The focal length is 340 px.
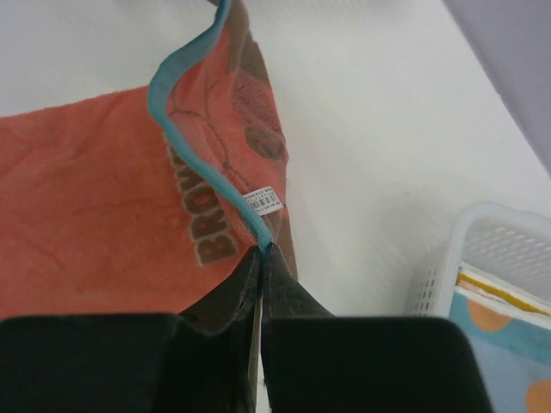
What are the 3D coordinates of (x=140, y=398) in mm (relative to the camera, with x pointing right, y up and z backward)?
(-12, -16, -29)

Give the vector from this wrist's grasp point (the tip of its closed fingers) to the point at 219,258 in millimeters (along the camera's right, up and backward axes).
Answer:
(-49, -27, -171)

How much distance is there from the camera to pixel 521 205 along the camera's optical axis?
1.353 ft

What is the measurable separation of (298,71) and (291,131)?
0.247 feet

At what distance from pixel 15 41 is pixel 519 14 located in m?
0.539

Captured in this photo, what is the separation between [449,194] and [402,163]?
0.222ft

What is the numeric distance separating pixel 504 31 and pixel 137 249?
0.483 meters

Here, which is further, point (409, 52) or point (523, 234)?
point (409, 52)

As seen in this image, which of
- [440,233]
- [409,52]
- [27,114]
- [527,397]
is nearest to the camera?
[527,397]

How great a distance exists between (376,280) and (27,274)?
327 mm

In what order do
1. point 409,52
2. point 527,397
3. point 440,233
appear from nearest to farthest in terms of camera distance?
point 527,397, point 440,233, point 409,52

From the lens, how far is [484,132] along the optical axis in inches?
16.73

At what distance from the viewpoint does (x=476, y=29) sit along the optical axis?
1.418ft

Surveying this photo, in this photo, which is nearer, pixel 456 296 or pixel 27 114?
pixel 456 296

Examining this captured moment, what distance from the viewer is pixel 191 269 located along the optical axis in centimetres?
31.7

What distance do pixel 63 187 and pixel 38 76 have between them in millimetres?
118

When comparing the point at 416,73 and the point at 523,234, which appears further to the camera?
the point at 416,73

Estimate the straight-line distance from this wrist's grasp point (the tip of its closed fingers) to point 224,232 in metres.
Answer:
0.179

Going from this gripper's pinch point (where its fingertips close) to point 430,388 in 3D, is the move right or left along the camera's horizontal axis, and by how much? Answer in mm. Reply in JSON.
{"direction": "right", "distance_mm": 19}

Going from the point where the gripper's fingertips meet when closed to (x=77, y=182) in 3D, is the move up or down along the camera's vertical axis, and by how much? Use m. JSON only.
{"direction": "up", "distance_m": 0.044}

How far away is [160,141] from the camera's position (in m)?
0.336

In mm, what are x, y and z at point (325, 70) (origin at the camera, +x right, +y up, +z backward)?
(56, 161, -396)

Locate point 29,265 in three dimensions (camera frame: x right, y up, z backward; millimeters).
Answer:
(-215, -49, -292)

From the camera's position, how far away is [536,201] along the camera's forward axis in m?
0.419

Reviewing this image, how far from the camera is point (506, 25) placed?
399 mm

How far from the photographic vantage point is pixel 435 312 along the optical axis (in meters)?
0.255

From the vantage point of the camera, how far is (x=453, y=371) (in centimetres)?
3.0
